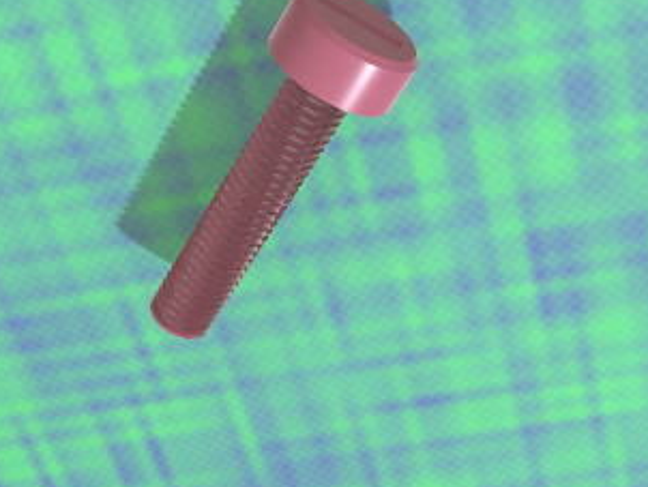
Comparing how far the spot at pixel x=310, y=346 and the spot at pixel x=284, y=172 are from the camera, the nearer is the spot at pixel x=284, y=172.
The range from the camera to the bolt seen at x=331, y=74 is six inches.
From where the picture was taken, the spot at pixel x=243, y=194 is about seven inches away.
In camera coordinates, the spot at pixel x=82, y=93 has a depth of eight inches.
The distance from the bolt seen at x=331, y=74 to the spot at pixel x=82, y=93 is two inches.
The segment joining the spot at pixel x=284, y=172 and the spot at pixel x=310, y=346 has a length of two inches.
